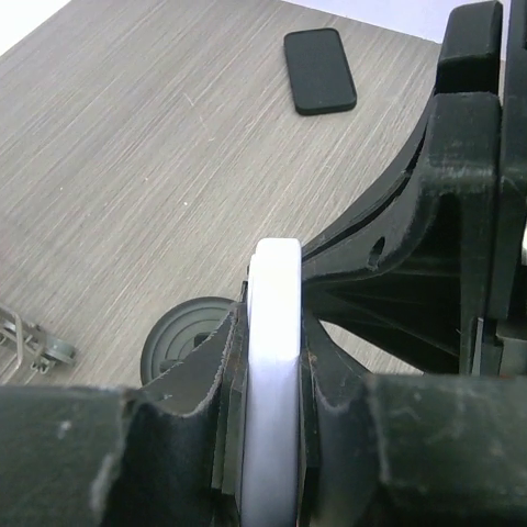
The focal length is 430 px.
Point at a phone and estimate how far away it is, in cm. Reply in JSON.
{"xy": [323, 87], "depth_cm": 52.3}
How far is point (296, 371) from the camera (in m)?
0.098
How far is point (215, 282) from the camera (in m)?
0.417
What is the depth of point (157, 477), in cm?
4.5
